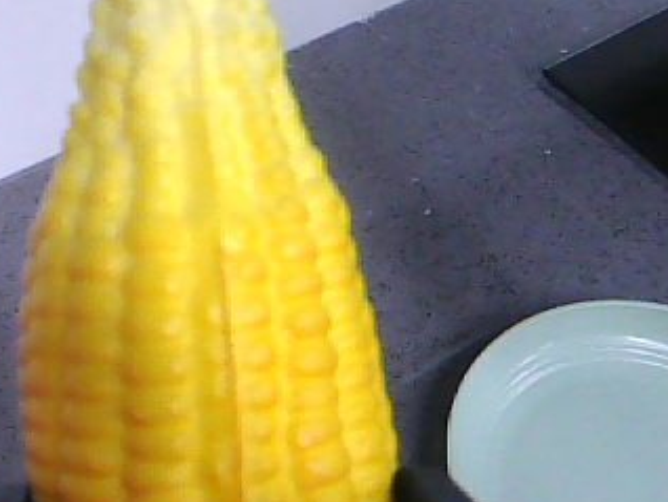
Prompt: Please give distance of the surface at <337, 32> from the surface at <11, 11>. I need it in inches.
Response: 9.4

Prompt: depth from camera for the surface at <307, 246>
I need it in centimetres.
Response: 10.3

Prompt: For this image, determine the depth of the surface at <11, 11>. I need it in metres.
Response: 0.500

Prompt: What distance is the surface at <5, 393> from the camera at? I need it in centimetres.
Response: 48.3

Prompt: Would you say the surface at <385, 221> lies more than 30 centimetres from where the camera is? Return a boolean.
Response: True

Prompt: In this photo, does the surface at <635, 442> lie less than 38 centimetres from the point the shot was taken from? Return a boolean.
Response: False

